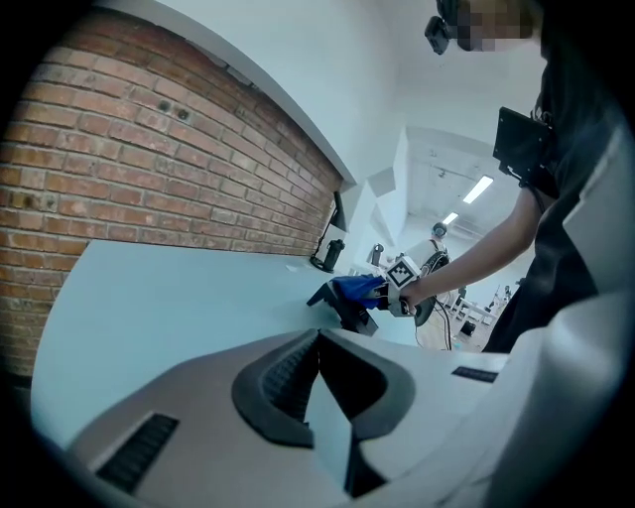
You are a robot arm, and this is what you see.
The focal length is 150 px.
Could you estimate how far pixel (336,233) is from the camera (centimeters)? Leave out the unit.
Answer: 93.2
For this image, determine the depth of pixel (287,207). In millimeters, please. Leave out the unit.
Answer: 809
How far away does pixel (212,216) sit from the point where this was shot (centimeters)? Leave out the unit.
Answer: 51.1
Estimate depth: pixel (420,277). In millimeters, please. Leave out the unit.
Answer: 355
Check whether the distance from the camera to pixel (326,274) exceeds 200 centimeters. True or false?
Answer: False.
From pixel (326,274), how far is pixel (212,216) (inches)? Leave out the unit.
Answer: 26.1
